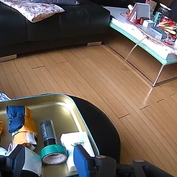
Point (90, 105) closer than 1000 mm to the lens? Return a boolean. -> true
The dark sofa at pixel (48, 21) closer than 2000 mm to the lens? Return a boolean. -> true
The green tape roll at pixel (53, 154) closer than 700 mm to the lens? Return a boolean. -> true
